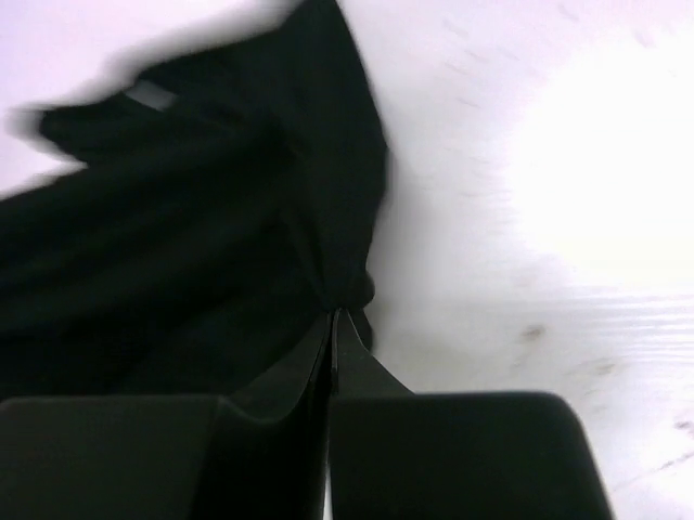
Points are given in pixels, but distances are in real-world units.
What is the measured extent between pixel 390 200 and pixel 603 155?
0.107 metres

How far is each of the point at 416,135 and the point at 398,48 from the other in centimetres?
5.3

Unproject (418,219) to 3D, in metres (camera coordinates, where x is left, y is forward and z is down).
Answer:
(-0.038, 0.237, -0.025)

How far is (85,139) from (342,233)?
203 mm

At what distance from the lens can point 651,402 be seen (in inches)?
7.39

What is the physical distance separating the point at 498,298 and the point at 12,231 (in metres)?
0.306

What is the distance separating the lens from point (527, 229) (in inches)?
8.30

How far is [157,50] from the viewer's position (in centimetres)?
33.3

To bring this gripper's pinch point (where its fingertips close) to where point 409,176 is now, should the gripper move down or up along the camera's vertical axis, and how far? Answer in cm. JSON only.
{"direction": "up", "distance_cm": 6.8}

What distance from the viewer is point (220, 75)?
272mm

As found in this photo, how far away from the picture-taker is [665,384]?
7.30 inches

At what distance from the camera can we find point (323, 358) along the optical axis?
4.03 inches

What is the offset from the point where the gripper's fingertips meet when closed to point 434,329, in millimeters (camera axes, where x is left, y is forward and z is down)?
(-52, 84, 17)

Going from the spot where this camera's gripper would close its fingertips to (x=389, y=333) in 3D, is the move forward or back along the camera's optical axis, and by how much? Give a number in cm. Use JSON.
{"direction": "forward", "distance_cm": 9.5}

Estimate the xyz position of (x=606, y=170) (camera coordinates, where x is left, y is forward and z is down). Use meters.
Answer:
(-0.119, 0.195, -0.043)

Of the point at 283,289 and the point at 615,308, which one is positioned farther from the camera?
the point at 283,289

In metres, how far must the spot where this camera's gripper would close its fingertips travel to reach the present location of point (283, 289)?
0.112

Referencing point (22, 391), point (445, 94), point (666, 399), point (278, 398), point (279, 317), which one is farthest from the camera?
point (22, 391)

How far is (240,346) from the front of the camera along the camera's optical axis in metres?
0.261

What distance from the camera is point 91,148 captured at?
291mm

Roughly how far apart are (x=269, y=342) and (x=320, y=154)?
11.4 cm

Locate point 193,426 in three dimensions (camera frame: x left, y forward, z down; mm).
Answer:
(12, 33, 13)

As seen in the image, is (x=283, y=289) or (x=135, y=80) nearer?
(x=283, y=289)

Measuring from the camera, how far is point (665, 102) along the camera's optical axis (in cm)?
18.5

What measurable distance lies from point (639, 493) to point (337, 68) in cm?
26.1

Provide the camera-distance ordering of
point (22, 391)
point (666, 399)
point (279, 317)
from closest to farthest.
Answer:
point (666, 399) → point (279, 317) → point (22, 391)

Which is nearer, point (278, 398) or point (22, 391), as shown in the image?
point (278, 398)
